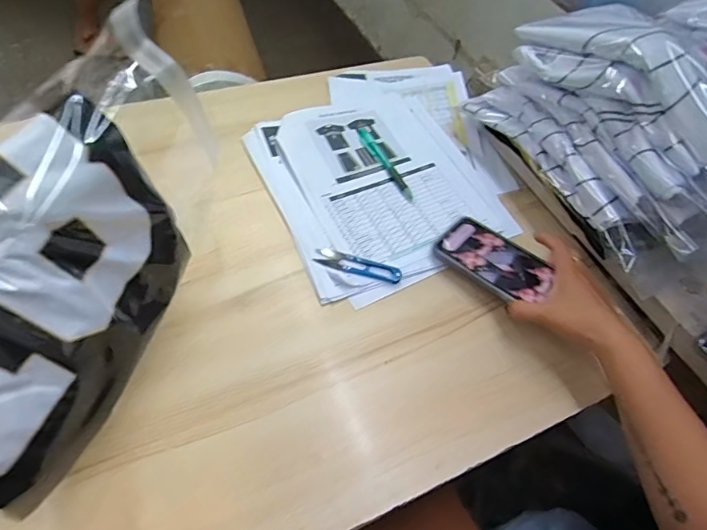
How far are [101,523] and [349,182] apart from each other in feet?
1.466

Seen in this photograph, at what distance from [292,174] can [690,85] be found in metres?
0.438

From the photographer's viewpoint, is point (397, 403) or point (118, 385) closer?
point (118, 385)

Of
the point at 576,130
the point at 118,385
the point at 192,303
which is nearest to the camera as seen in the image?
the point at 118,385

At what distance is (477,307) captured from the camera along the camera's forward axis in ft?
1.833

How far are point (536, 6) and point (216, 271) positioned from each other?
1.103 metres

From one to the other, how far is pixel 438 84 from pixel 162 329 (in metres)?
0.549

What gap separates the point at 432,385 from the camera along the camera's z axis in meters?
0.504

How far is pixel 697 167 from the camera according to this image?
0.463 metres

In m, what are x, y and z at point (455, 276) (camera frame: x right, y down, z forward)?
(0.125, 0.014, 0.579)

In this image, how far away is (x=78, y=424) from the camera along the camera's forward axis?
0.358 metres

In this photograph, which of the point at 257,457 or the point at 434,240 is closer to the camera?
the point at 257,457

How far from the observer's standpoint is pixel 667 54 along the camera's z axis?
0.469 metres

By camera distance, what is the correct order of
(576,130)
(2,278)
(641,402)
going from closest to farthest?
1. (2,278)
2. (641,402)
3. (576,130)

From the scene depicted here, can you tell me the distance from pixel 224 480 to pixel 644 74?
566mm

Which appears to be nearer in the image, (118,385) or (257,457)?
(118,385)

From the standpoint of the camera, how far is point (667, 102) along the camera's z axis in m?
0.472

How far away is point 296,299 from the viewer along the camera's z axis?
52.8 cm

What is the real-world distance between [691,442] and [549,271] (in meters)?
0.212

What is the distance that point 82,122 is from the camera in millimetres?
347

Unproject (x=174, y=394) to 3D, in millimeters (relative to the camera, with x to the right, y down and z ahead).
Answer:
(-169, 121, 445)

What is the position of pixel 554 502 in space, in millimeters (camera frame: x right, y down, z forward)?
(419, 495, 987)

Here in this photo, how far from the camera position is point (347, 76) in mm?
750
